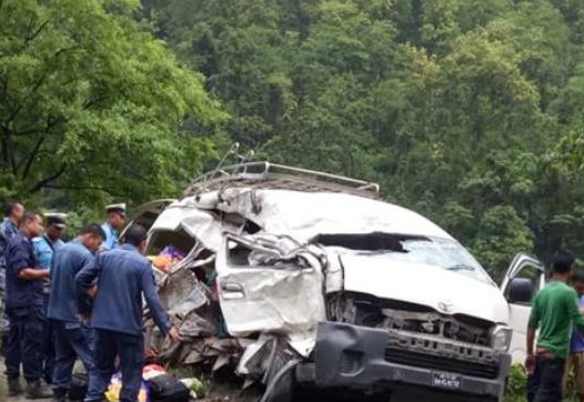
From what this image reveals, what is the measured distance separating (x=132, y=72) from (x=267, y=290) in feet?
32.8

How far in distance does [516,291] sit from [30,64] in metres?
9.68

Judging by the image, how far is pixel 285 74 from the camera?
55.6 metres

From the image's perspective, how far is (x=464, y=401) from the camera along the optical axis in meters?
9.83

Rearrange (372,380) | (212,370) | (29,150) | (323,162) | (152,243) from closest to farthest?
(372,380) → (212,370) → (152,243) → (29,150) → (323,162)

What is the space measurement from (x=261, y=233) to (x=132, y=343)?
2.18 meters

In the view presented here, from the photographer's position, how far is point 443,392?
9.62 metres

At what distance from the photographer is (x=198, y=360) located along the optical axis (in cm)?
1143

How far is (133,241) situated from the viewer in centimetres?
986

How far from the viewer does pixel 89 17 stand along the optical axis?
62.4 feet

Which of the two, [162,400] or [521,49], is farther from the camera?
[521,49]

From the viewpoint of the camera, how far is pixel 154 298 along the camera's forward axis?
9.53 metres

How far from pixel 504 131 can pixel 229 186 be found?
40029mm

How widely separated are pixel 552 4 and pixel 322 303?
64.1 metres

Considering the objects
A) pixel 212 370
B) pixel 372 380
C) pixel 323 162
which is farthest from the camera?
pixel 323 162

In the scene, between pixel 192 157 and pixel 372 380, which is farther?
pixel 192 157

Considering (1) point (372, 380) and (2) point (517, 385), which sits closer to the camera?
(1) point (372, 380)

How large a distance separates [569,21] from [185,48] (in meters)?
27.3

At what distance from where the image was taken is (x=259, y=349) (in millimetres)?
10410

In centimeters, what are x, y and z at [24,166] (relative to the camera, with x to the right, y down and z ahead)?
(-447, -58, 1954)

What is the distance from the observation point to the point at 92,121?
18.5 m

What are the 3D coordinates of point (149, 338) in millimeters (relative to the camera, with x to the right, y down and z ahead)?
(-1450, 1393, 11812)

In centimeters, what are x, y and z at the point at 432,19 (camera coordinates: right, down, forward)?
(832, -1075, 6916)
